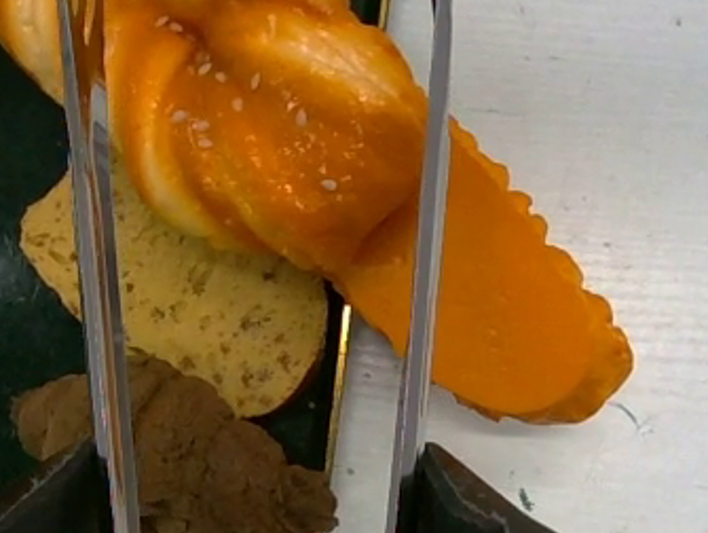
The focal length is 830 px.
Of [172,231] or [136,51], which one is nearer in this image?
[136,51]

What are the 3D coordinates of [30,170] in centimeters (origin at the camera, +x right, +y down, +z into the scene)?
(-12.4, -3.7, 31.4)

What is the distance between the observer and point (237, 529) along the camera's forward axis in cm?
24.2

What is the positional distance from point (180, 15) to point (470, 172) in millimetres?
93

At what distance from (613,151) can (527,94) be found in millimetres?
37

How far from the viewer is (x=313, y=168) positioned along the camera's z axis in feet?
0.712

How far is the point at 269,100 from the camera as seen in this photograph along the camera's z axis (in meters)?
0.220

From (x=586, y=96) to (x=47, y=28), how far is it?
0.183 metres

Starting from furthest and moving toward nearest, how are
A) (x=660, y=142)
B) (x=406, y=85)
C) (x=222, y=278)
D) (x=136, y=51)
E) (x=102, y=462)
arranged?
(x=660, y=142) → (x=222, y=278) → (x=136, y=51) → (x=406, y=85) → (x=102, y=462)

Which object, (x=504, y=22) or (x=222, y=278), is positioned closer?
(x=222, y=278)

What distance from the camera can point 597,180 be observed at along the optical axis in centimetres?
30.2

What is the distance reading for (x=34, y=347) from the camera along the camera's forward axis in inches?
11.96

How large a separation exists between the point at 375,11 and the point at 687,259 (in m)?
0.140

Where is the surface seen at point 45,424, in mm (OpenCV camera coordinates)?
(-102, 52, 262)

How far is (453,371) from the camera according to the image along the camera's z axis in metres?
0.243

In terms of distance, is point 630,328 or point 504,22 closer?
point 630,328

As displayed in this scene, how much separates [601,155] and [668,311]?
0.195 feet

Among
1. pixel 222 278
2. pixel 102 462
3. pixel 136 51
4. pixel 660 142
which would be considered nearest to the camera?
pixel 102 462

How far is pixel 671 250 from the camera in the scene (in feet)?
0.970

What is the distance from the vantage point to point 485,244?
239 millimetres

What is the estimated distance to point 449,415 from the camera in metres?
0.293

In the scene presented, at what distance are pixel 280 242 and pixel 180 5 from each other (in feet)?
0.238

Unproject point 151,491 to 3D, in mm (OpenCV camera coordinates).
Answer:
(-59, 66, 233)
